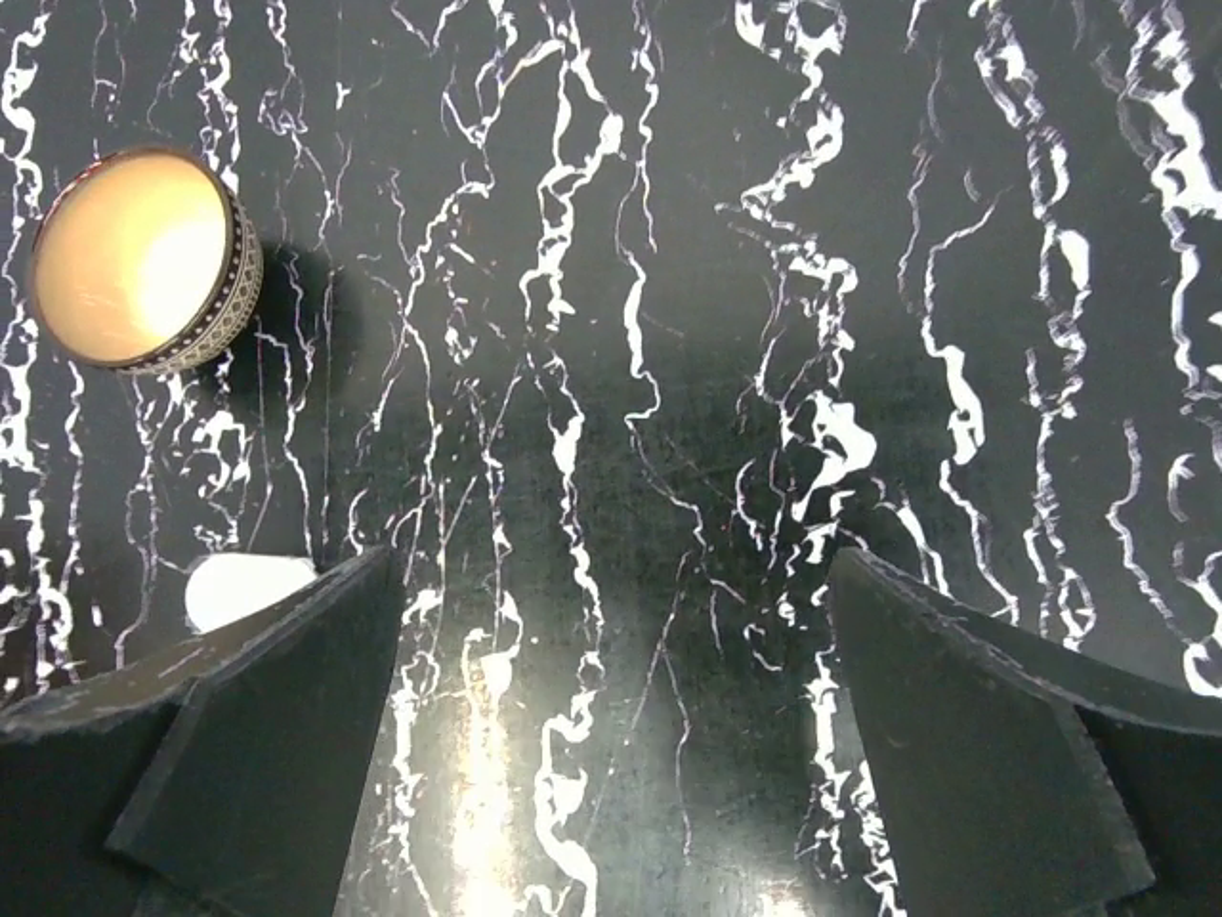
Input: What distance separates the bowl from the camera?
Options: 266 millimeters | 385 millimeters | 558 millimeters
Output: 385 millimeters
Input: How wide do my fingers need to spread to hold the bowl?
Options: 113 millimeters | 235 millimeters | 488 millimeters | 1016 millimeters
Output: 113 millimeters
